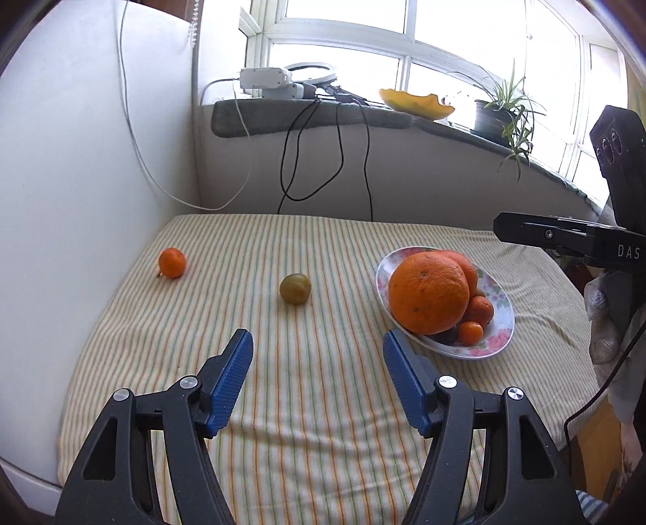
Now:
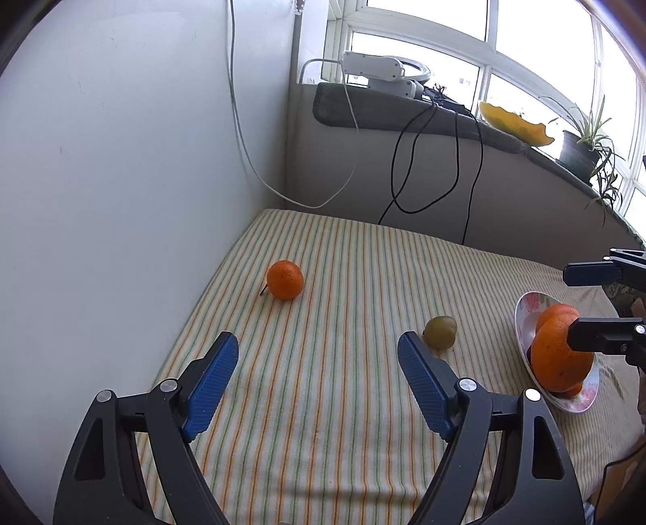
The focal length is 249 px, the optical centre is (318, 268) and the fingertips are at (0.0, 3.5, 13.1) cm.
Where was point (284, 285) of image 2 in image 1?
[169, 266]
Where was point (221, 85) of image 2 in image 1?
[118, 123]
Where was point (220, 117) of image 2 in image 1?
[120, 147]
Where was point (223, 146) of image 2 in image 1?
[126, 170]
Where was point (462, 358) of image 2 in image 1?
[320, 310]
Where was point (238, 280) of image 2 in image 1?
[144, 272]
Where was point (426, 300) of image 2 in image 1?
[291, 267]
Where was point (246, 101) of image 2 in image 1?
[144, 129]
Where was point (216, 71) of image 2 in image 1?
[114, 114]
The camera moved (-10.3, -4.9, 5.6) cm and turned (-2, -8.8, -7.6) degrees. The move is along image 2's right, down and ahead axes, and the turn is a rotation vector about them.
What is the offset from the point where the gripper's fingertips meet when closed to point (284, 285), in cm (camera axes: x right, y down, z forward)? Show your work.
Same point in image 1: (169, 266)
Lens distortion: too large to triangulate
Depth ~ 22.6 cm
Right of the camera = (x - centre x) * depth / focal length = (284 - 318) * 22.6 / 249 = -3.1 cm
Down from the camera = (y - centre y) * depth / focal length = (285 - 268) * 22.6 / 249 = 1.5 cm
From the fingertips = (right, down, depth) - fingertips = (-3.1, 1.5, 22.6) - (0.0, 3.5, 13.1) = (-3.1, -2.0, 9.5) cm
Between the fingers? no
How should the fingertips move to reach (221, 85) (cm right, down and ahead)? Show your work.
Same point in image 1: (118, 123)
Lens distortion: too large to triangulate
Depth ~ 17.3 cm
Right of the camera ~ -9.1 cm
Down from the camera ~ -17.1 cm
From the fingertips = (right, down, depth) - fingertips = (-9.1, -17.1, 17.3) - (0.0, 3.5, 13.1) = (-9.1, -20.6, 4.2) cm
Between the fingers? no
